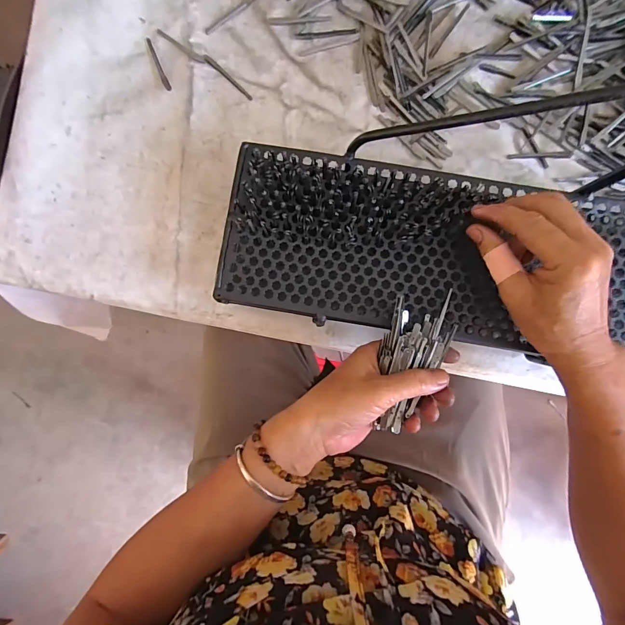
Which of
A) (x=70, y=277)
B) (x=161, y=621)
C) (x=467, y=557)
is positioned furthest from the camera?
(x=70, y=277)

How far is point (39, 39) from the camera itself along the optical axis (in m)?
0.392

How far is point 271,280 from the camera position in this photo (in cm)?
31.4

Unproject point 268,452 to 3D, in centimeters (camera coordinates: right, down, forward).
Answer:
(-3.3, 10.6, 27.2)

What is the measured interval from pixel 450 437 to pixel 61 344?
102.9 centimetres

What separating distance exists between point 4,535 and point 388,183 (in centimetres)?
132.4

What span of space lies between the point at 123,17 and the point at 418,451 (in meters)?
0.578

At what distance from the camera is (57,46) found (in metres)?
0.391

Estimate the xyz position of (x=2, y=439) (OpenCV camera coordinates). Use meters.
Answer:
(-0.879, 0.359, 1.022)

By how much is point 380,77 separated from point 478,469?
1.456 feet

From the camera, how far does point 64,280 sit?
383 mm

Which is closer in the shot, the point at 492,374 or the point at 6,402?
the point at 492,374

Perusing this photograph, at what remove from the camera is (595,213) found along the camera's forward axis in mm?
314

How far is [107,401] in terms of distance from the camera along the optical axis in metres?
1.017

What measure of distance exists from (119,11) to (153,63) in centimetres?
6.6

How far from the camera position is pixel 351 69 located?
388 mm

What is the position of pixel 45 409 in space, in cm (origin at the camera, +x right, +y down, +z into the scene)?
(-74.8, 27.2, 100.6)

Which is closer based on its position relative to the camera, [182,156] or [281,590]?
[281,590]

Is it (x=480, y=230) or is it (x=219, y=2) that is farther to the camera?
(x=219, y=2)

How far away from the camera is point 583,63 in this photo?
370 mm

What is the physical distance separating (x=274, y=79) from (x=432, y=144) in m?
0.184

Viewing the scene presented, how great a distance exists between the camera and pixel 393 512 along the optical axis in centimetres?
33.0

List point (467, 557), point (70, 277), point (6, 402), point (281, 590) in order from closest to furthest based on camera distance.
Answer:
1. point (281, 590)
2. point (467, 557)
3. point (70, 277)
4. point (6, 402)
